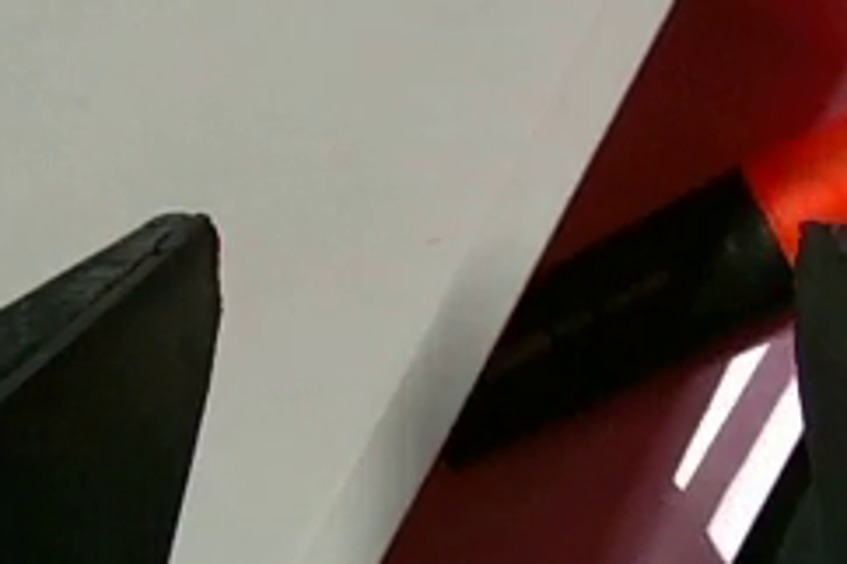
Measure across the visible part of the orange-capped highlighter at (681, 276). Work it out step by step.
Physical size: about 2.7 cm
Opposite edges: (651, 216), (718, 351)
Size in the image = sqrt((718 - 651)^2 + (351 - 216)^2) = 151 px
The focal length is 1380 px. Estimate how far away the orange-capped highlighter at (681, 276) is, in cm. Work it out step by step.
Depth = focal length * physical size / size in the image = 1380 * 2.7 / 151 = 24.7 cm
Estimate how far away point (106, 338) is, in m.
0.115
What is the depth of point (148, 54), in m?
0.223
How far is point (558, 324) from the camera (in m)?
0.249
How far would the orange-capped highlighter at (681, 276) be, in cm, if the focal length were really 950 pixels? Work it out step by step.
Depth = focal length * physical size / size in the image = 950 * 2.7 / 151 = 17.0 cm
